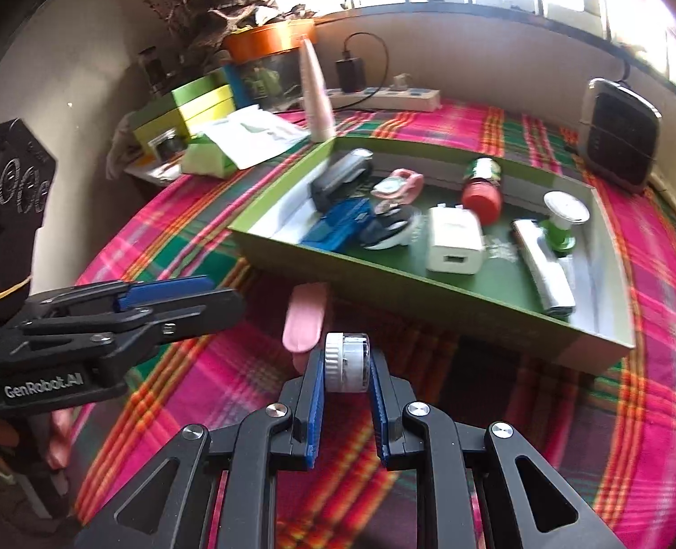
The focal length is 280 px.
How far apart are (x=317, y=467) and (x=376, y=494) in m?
0.029

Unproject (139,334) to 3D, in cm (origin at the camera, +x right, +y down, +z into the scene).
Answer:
(-6.8, 1.9, 7.4)

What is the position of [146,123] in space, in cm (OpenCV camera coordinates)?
(-47.5, -38.2, 48.2)

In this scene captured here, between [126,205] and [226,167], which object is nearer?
[226,167]

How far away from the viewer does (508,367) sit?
0.114 m

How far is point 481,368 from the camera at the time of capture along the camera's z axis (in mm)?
118

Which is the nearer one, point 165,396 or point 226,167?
point 165,396

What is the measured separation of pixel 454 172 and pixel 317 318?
170 mm

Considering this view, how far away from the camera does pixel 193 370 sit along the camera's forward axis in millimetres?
144

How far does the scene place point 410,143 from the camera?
0.693 ft

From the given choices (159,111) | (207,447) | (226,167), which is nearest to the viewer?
(207,447)

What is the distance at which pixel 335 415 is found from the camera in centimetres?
11.7

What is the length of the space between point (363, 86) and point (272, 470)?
0.540m

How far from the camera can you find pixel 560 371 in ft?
0.337

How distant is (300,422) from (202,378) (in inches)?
3.84

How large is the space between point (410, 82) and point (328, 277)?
0.468 metres

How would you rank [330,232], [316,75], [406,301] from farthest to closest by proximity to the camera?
[316,75]
[330,232]
[406,301]

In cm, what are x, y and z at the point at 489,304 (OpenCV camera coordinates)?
(6.3, 1.2, 10.2)

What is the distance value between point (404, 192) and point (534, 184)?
112mm

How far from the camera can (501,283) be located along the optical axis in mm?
145

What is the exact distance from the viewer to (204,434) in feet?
0.204

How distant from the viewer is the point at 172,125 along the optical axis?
1.470 ft

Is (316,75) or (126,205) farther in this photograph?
(126,205)
